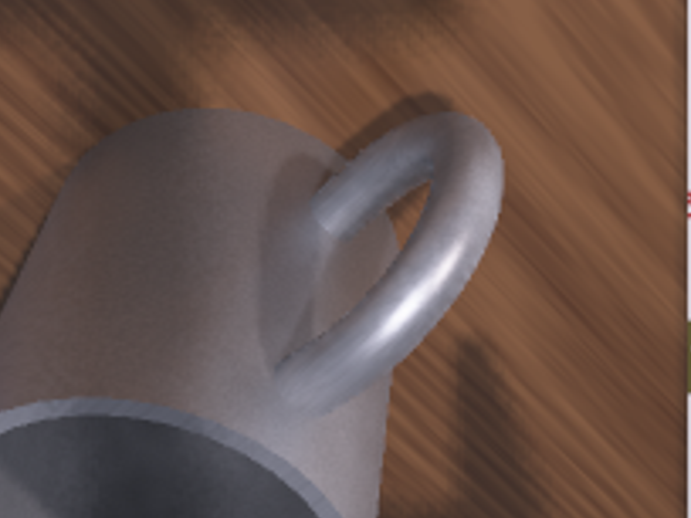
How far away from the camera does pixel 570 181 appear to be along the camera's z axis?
0.244 meters

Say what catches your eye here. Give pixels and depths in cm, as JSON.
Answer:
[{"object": "mug", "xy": [208, 343], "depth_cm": 18.8}]

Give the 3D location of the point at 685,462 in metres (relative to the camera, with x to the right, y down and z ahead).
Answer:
(0.069, 0.042, 0.278)

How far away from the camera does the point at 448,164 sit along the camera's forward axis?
0.189m

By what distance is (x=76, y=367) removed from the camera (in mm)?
181

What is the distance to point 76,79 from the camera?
241 millimetres

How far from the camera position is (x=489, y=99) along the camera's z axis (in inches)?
9.32

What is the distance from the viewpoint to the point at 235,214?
21.5 cm

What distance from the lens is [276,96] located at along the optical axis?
24.0cm

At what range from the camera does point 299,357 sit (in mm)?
186
